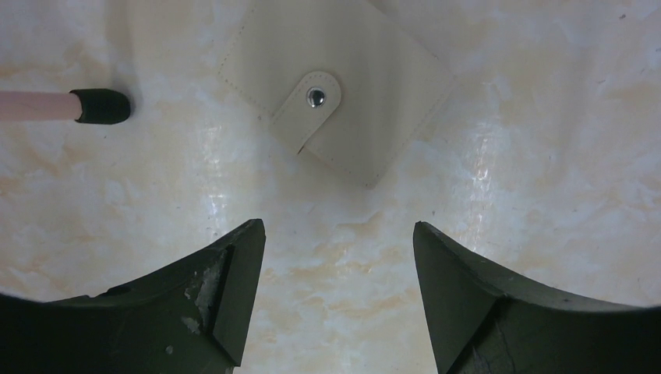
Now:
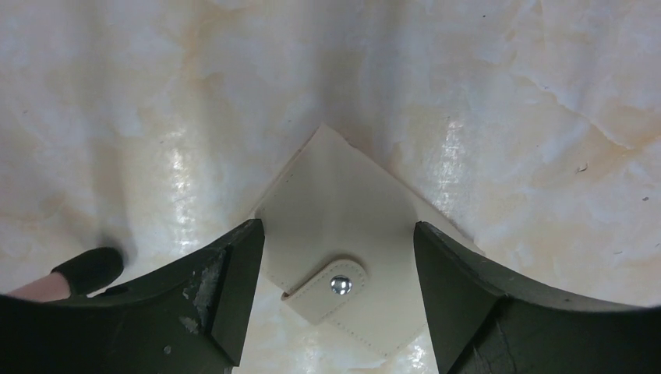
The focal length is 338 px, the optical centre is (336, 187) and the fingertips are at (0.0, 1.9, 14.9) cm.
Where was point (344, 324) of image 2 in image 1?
[324, 150]
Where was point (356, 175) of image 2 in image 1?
out of view
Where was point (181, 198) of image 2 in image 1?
[179, 43]
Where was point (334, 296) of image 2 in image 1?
[312, 112]
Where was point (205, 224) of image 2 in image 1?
[199, 66]
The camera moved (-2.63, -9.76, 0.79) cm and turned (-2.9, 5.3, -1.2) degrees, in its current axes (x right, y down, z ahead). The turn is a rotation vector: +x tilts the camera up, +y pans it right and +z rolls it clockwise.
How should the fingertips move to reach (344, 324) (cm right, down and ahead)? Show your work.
In image 1: (324, 150)
Lens distortion: small
Without the rotation = (324, 150) rotated by (2.9, -5.3, 1.2) degrees = (293, 132)
Disparity in y = 132 − 324 = -192 px
Pixels from centre = 132 − 187 = -55 px
Depth = (focal length × move down − pixels from centre × move ahead) / disparity = (338 × (-9.76) − (-55) × 0.79) / (-192) = (-3298.88 − (-43.45)) / (-192) = -3255.43 / (-192) = 17.0 cm
Right of the camera = (x − centre x) × depth / focal length = (344 − 336) × 17.0 / 338 = 0.4 cm
Down from the camera = (y − centre y) × depth / focal length = (324 − 187) × 17.0 / 338 = 6.9 cm
From the fingertips = (right, down, depth) − fingertips = (0.4, 6.9, 17.0) − (0.0, 1.9, 14.9) = (0.4, 5.0, 2.1) cm
Between the fingers? no
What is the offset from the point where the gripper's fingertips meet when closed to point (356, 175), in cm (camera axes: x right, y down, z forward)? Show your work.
In image 1: out of view, so can't triangulate
Depth by eye ≈ 14.7 cm
Right of the camera = (x − centre x) × depth / focal length = (356 − 336) × 14.7 / 338 = 0.9 cm
Down from the camera = (y − centre y) × depth / focal length = (175 − 187) × 14.7 / 338 = -0.5 cm
From the fingertips = (right, down, depth) − fingertips = (0.9, -0.5, 14.7) − (0.0, 1.9, 14.9) = (0.9, -2.4, -0.2) cm
Between the fingers? no
